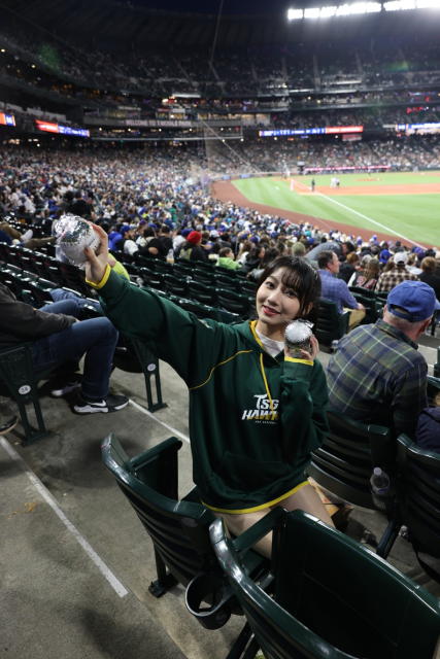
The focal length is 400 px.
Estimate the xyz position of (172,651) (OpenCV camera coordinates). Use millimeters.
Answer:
(-230, 1565, 1940)

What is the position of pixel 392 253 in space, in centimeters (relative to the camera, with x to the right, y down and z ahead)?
(545, -240, 1264)

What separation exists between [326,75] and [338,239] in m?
75.6

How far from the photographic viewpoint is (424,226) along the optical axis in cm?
2178

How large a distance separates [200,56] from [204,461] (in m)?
93.1

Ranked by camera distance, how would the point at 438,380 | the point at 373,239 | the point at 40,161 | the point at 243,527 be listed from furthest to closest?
the point at 40,161 → the point at 373,239 → the point at 438,380 → the point at 243,527

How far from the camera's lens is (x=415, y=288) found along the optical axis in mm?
2604

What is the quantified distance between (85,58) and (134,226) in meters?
61.8

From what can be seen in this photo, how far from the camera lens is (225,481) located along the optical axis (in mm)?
2074

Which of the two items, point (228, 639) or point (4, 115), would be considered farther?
point (4, 115)

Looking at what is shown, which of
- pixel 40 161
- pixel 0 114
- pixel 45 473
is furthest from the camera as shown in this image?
pixel 40 161

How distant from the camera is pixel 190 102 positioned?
73.6 metres

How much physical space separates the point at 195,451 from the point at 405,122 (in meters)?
81.1

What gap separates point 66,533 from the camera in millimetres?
2584

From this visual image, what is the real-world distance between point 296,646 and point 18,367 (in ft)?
10.4

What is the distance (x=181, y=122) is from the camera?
6669 cm

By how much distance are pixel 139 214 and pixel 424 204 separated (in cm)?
2064

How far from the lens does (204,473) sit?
6.58 ft

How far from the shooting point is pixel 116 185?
38.2 m

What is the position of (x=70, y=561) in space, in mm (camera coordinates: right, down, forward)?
(-895, 1392, 2393)

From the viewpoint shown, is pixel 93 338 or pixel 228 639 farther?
pixel 93 338

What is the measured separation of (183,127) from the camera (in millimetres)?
67188
